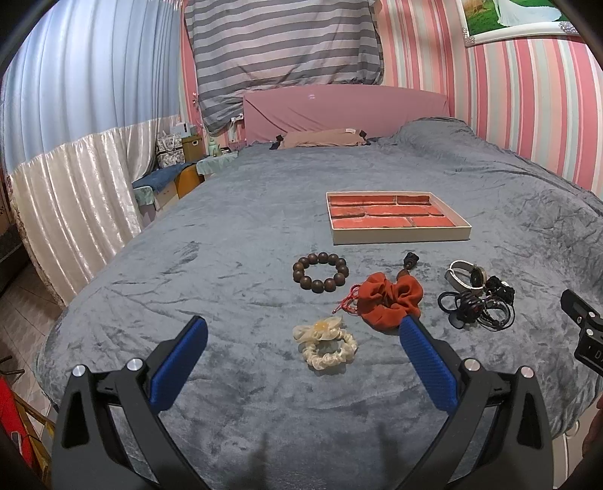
Estimate depth: the orange scrunchie at 390,296. I need it in centimetres. Leave out the unit.
29.6
Estimate depth: the cream scrunchie at 325,344. I need it in centimetres. Leave out the unit.
27.4
Estimate depth: the white-strap watch at 466,276. I need it in centimetres. Leave out the unit.
35.1
Estimate depth: pixel 213,101. I need it in centimetres. Leave out the unit.
180.4
